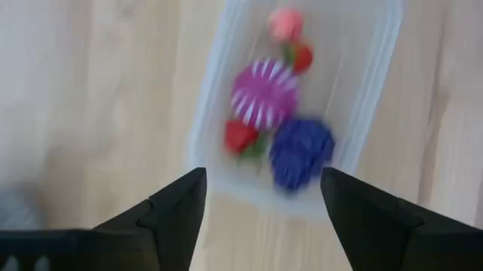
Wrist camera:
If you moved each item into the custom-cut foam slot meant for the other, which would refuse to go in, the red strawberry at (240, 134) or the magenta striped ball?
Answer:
The magenta striped ball.
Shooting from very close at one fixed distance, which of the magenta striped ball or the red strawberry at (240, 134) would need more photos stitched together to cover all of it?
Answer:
The magenta striped ball.
